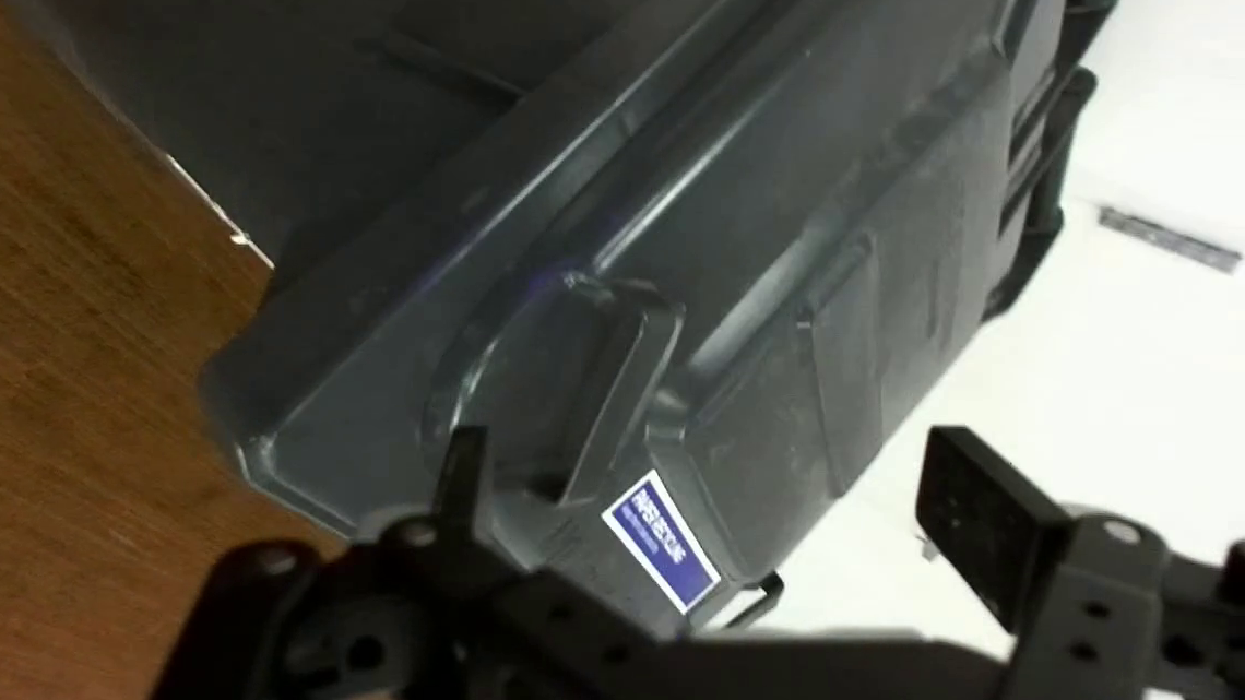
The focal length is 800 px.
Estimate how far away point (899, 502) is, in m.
1.956
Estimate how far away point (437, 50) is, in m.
0.406
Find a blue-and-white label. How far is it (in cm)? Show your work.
Pixel: (661, 542)
Edge pixels: (641, 564), (688, 527)
Size in pixels = sqrt((688 - 641)**2 + (564 - 527)**2) = 60 px
Actual size ~ 3.4 cm
Depth = focal length * actual size / size in pixels = 800 * 3.4 / 60 = 45.3 cm
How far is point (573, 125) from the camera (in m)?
0.314
